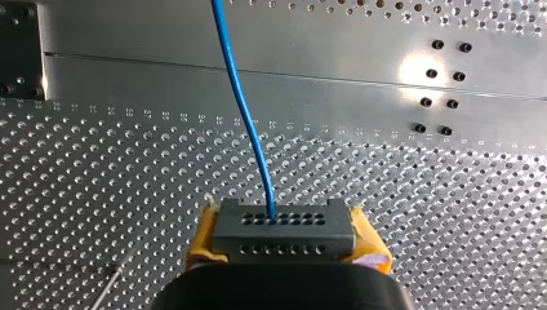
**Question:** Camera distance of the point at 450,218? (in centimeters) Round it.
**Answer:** about 48 cm

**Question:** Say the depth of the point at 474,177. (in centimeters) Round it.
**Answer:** about 46 cm

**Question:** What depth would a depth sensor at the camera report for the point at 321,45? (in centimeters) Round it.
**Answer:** about 41 cm

